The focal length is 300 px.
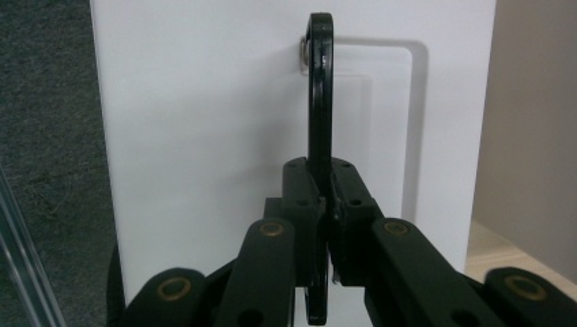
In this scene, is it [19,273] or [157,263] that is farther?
[19,273]

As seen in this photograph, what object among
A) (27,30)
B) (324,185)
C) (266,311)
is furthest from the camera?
(27,30)

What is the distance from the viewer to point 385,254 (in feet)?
0.214

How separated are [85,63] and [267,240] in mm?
882

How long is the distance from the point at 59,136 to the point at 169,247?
2.656ft

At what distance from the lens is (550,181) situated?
15.6 cm

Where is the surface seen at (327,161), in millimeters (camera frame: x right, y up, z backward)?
(13, 0, -96)

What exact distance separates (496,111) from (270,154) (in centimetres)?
14.8

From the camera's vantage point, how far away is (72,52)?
732 mm

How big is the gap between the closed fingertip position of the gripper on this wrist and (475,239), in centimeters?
22.4

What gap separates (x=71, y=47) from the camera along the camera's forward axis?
2.390ft

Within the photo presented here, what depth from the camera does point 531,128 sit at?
16.4 centimetres

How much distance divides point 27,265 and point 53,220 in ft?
0.478

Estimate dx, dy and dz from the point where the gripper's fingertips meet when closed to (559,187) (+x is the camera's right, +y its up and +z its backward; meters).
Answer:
(0.131, -0.006, -0.039)

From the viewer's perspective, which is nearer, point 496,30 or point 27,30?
point 496,30

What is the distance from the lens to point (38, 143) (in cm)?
77.3

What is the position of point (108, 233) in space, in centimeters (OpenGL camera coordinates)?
(-52.3, -20.7, -85.5)

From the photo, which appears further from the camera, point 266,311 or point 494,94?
point 494,94

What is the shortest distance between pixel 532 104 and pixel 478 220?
0.302 ft

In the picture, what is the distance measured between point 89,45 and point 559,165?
2.975 ft

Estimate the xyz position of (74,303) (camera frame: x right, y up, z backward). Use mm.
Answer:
(-650, -427, -890)

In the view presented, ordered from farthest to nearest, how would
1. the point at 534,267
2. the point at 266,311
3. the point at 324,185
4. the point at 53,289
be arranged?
the point at 53,289, the point at 534,267, the point at 324,185, the point at 266,311

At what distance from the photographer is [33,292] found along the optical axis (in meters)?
0.842

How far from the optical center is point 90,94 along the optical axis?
2.486 feet

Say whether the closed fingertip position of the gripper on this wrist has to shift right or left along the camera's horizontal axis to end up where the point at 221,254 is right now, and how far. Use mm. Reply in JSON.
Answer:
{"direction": "left", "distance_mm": 52}

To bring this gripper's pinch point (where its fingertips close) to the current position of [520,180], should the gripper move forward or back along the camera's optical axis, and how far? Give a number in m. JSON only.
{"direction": "forward", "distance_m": 0.062}

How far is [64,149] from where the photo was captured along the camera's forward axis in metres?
0.784
